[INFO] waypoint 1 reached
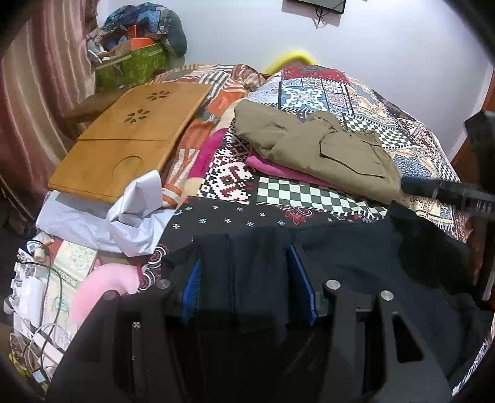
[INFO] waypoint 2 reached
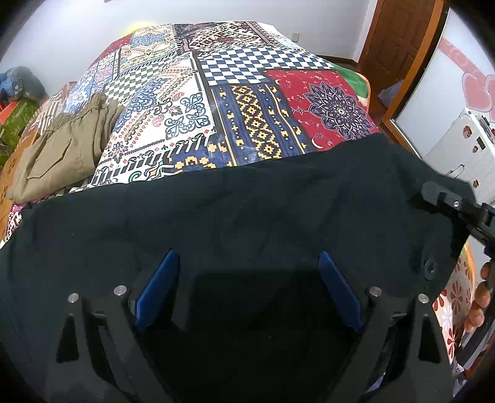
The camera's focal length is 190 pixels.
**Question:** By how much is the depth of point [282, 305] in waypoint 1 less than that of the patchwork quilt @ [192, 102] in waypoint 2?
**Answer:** 104 millimeters

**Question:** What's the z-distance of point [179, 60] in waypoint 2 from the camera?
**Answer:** 244 millimeters

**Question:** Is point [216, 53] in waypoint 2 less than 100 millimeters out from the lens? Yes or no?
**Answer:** no

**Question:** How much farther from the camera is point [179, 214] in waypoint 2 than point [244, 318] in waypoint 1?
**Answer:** 34 millimeters

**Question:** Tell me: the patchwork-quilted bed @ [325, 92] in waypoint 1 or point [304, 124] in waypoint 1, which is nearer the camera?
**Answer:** point [304, 124] in waypoint 1

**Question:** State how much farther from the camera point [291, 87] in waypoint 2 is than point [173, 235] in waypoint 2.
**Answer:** 114 millimeters

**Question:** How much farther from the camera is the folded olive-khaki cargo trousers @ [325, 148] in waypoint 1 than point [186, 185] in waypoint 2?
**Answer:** 133 millimeters

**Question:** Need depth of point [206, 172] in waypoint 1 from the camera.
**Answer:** 252 millimeters

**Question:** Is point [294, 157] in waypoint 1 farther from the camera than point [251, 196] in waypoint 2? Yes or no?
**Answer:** yes

